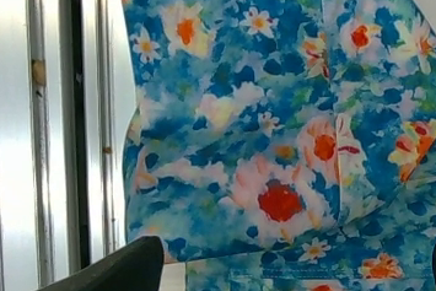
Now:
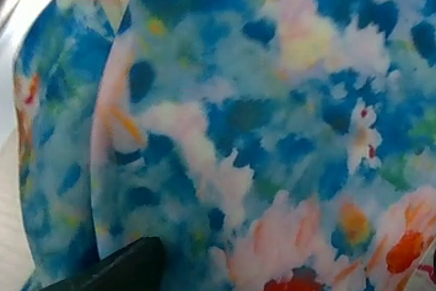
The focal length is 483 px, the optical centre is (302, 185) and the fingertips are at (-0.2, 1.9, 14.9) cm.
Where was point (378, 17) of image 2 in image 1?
[244, 77]
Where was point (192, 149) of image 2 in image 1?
[185, 173]
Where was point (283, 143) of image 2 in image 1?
[230, 148]
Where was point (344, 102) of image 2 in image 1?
[251, 120]
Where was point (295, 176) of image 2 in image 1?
[242, 152]
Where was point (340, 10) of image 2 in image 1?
[225, 88]
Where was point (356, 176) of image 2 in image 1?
[273, 136]
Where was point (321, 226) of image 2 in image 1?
[267, 160]
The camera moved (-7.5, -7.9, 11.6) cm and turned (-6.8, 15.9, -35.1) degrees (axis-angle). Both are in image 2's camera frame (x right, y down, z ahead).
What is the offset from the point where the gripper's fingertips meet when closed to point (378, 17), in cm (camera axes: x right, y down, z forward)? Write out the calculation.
Match in image 1: (244, 77)
Lens distortion: small
Without the rotation = (244, 77) rotated by (6.8, -15.9, 35.1) degrees = (204, -47)
Parallax in x = 204 - 378 = -174 px
Pixels from centre = 204 - 302 = -98 px
Depth = (focal length * move right - pixels from centre * move ahead) / parallax = (483 * (-7.5) - (-98) * 11.6) / (-174) = (-3622.5 - (-1136.8)) / (-174) = -2485.7 / (-174) = 14.3 cm
Right of the camera = (x - centre x) * depth / focal length = (378 - 302) * 14.3 / 483 = 2.3 cm
Down from the camera = (y - centre y) * depth / focal length = (17 - 185) * 14.3 / 483 = -5.0 cm
From the fingertips = (right, down, depth) - fingertips = (2.3, -5.0, 14.3) - (-0.2, 1.9, 14.9) = (2.5, -6.9, -0.6) cm
Between the fingers? no
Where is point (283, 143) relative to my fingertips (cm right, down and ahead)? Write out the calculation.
Match in image 1: (230, 148)
Lens distortion: small
Without the rotation = (230, 148) rotated by (6.8, -15.9, 35.1) degrees = (146, 7)
Parallax in x = 146 - 283 = -137 px
Pixels from centre = 146 - 302 = -156 px
Depth = (focal length * move right - pixels from centre * move ahead) / parallax = (483 * (-7.5) - (-156) * 11.6) / (-137) = (-3622.5 - (-1809.6)) / (-137) = -1812.9 / (-137) = 13.2 cm
Right of the camera = (x - centre x) * depth / focal length = (283 - 302) * 13.2 / 483 = -0.5 cm
Down from the camera = (y - centre y) * depth / focal length = (143 - 185) * 13.2 / 483 = -1.1 cm
From the fingertips = (right, down, depth) - fingertips = (-0.5, -1.1, 13.2) - (-0.2, 1.9, 14.9) = (-0.3, -3.0, -1.7) cm
Between the fingers? no
